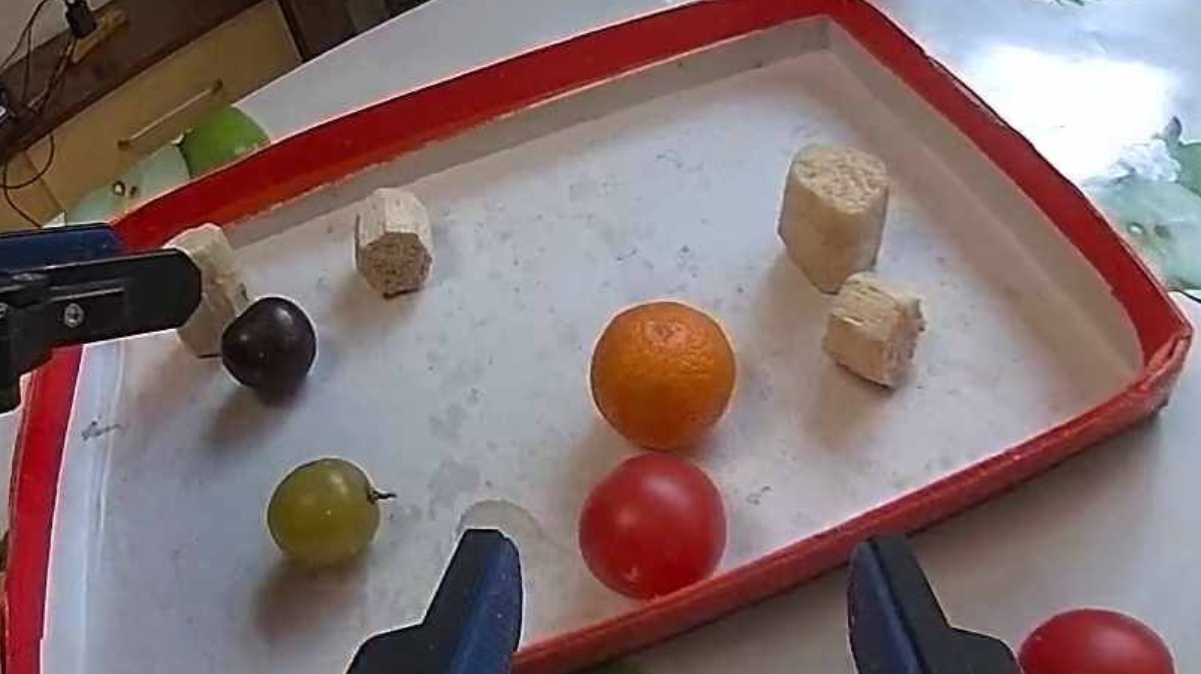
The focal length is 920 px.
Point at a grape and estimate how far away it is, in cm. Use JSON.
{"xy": [325, 505], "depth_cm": 20.3}
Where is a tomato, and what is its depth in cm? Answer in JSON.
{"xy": [649, 526], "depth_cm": 18.4}
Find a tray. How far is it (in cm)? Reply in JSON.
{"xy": [591, 175], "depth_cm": 30.5}
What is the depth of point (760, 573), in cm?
17.1
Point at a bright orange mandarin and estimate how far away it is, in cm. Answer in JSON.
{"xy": [666, 363], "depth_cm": 20.9}
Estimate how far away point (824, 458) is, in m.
0.219
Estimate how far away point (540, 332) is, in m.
0.260
